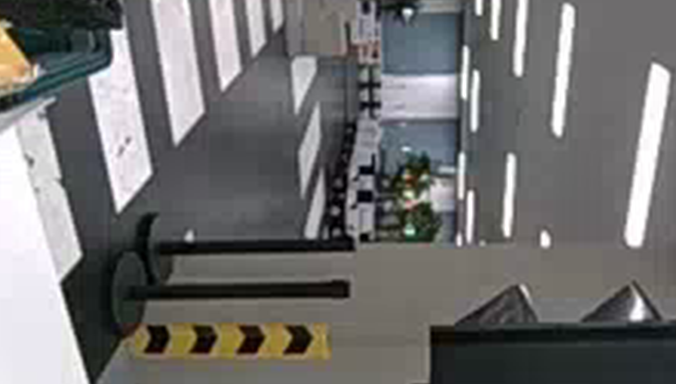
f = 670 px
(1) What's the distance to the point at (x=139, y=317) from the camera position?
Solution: about 2.66m
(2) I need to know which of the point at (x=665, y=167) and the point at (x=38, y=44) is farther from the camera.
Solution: the point at (x=665, y=167)
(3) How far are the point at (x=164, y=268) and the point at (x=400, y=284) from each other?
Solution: about 1.06m
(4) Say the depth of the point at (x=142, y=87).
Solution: about 2.89m
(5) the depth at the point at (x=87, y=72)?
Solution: about 0.40m
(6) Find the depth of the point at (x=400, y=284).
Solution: about 2.95m
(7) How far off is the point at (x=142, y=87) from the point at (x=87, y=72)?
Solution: about 2.61m
